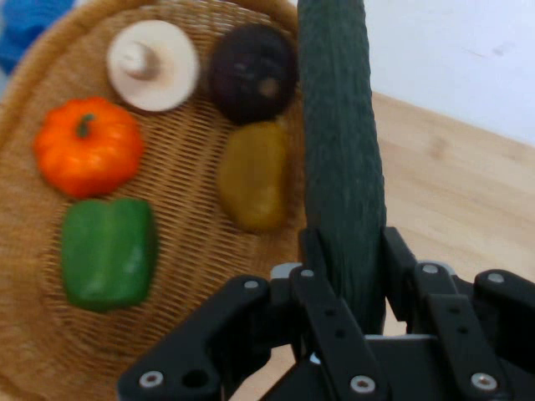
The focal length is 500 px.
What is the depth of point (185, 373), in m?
0.106
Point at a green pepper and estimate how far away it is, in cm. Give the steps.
Location: (106, 251)
Edge pixels: (109, 200), (109, 310)
Span in the image = 310 - 200 = 110 px
Real span ~ 7.8 cm
Depth = focal length * real span / span in the image = 500 * 7.8 / 110 = 35.5 cm
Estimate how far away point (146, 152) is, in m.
0.450
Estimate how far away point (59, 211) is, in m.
0.432
